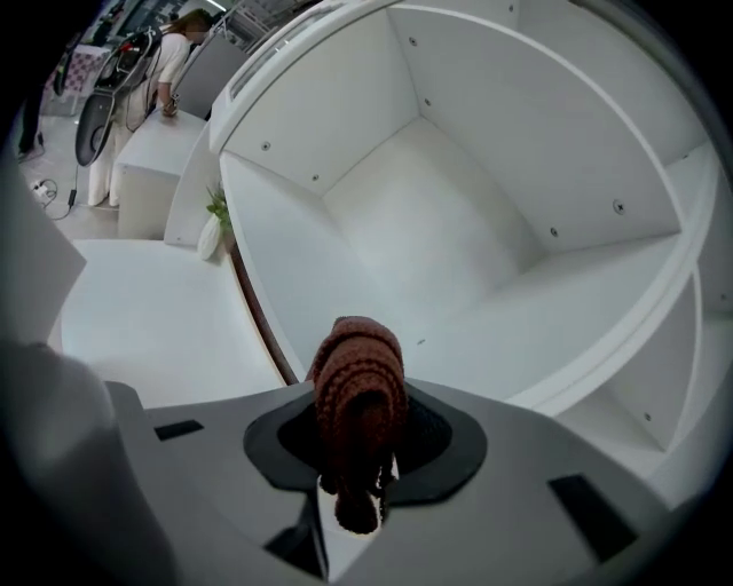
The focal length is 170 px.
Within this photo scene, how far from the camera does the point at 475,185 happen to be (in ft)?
0.839

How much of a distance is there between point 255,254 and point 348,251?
21.1cm

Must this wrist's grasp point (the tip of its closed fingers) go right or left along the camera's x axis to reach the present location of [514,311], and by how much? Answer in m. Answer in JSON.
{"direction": "right", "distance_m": 0.177}

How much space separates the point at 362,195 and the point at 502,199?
271mm

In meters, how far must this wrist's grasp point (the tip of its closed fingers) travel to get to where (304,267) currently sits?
0.139

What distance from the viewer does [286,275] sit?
16.5 cm

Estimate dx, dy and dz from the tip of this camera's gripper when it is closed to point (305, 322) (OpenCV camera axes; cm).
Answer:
(-5.0, -2.5, 4.5)

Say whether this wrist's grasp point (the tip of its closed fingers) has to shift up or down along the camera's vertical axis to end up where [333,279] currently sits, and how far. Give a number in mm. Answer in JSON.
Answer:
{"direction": "up", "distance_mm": 69}

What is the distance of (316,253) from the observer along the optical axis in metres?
0.236

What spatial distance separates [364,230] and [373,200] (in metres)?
0.065

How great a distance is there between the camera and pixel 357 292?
0.274 meters

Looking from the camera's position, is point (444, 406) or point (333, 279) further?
point (333, 279)

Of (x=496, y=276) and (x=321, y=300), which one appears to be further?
(x=496, y=276)

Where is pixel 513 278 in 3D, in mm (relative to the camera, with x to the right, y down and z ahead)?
(254, -22, 250)

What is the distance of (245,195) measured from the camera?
0.556 ft

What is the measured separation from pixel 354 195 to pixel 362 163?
77 millimetres

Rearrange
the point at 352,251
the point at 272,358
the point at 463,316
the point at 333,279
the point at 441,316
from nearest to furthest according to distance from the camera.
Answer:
the point at 333,279 → the point at 463,316 → the point at 441,316 → the point at 352,251 → the point at 272,358

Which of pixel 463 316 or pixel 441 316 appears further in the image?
pixel 441 316

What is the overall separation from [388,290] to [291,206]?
0.755ft

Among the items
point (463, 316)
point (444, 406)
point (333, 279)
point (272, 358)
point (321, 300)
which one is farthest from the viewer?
point (272, 358)

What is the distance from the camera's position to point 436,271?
0.994 ft

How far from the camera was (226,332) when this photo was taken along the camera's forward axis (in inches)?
20.71

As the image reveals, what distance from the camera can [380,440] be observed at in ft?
0.217

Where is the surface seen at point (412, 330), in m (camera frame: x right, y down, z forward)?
(0.087, 0.075, 0.327)

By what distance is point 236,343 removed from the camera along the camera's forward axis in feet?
1.706

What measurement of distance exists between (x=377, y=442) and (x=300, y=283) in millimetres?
155

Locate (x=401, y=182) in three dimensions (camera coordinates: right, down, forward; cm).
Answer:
(6.6, -21.6, 30.7)
